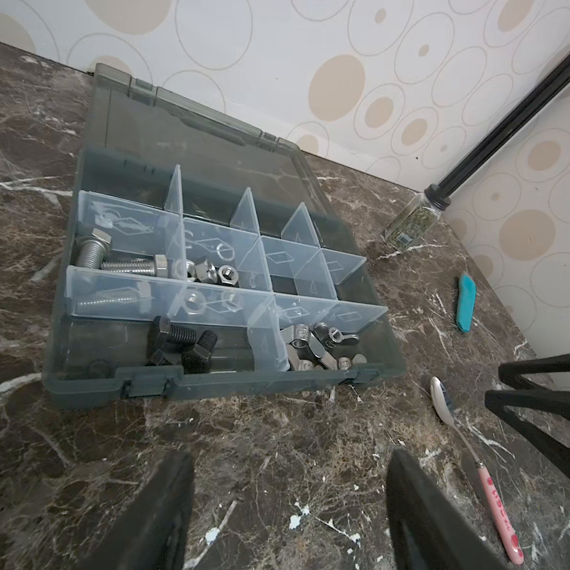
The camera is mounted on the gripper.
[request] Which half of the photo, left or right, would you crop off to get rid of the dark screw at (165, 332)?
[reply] left
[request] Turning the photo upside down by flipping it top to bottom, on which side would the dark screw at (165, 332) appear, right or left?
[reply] left
